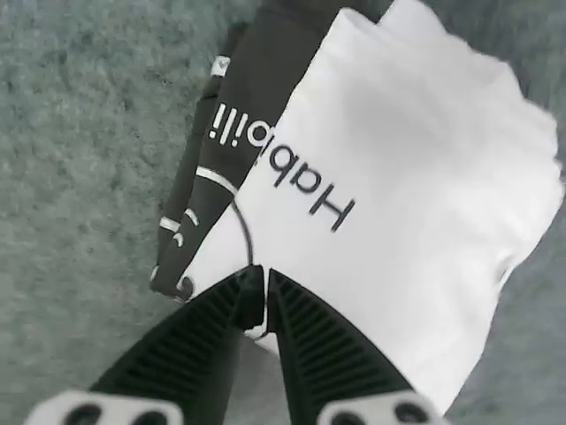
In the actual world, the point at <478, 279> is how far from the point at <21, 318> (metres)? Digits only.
0.261
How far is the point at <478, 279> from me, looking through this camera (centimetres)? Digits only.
18.8
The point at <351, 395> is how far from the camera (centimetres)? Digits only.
8.0
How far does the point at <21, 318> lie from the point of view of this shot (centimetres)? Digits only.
24.7
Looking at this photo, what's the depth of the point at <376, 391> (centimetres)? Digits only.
8.1
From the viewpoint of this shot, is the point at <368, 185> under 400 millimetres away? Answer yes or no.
yes
